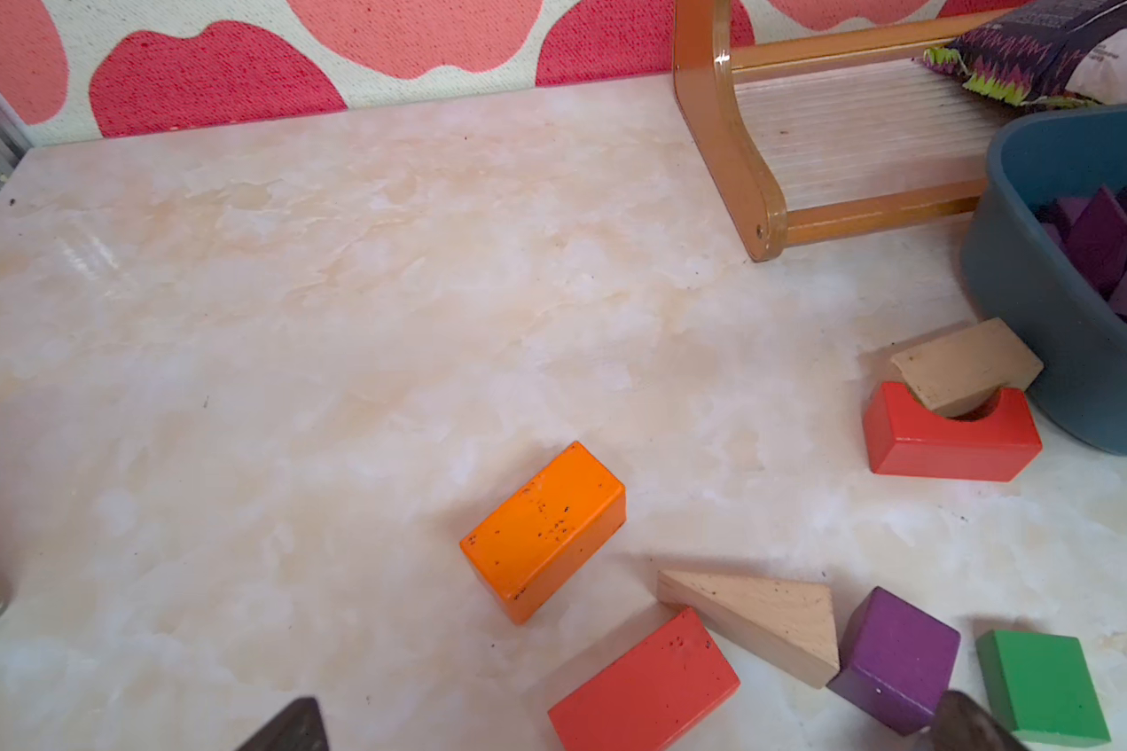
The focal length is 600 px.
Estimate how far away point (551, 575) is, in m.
0.220
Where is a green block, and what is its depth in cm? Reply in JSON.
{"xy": [1041, 692], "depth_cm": 19.7}
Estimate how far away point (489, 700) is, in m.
0.214
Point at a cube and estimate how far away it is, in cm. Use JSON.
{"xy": [899, 648], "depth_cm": 19.3}
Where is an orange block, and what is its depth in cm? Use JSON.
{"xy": [551, 526], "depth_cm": 22.0}
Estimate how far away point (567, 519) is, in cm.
22.1
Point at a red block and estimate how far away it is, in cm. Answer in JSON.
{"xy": [982, 445], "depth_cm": 23.7}
